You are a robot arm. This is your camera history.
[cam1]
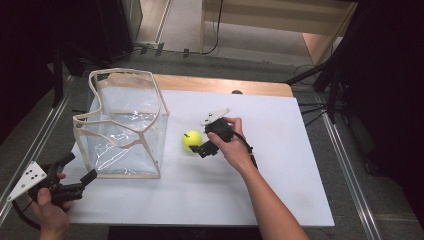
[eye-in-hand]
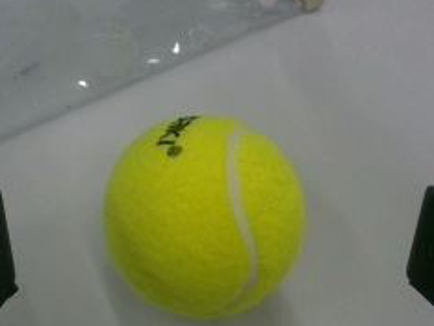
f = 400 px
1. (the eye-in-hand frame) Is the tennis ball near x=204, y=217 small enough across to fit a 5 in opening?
Yes
